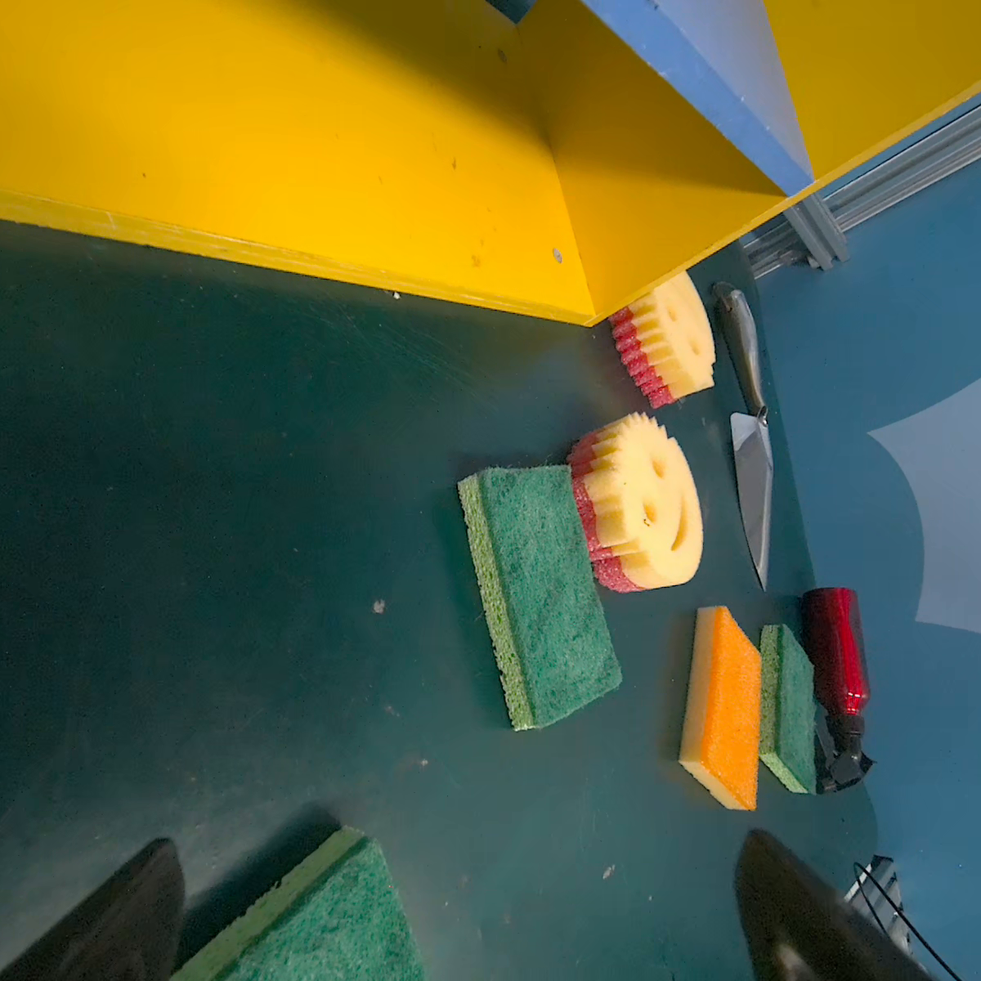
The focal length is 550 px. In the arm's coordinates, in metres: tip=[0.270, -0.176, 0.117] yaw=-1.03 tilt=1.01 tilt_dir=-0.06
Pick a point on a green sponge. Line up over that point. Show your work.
Green sponge: pixel (314, 926)
Going straight down, the gripper lands at: (215, 810)
Error right in the image ≈ 0.024 m
Error up in the image ≈ -0.030 m
Image right, in the arm's axes = (cos(yaw), sin(yaw)) = (cos(-1.03), sin(-1.03)) = (0.515, -0.857)
Image up, in the arm's axes = (-sin(yaw), cos(yaw)) = (0.857, 0.515)
Move = error right × image right + error up × image up = 0.024 × (0.515, -0.857) + (-0.030) × (0.857, 0.515) = (-0.013, -0.036) m
Goal = tip + move = (0.270, -0.176) + (-0.013, -0.036) = (0.257, -0.212) m
Distance to move = √((-0.013)² + (-0.036)²) = 0.038 m
Lined up before moving (within 0.02 m)? 0.038 ≥ 0.02, so no
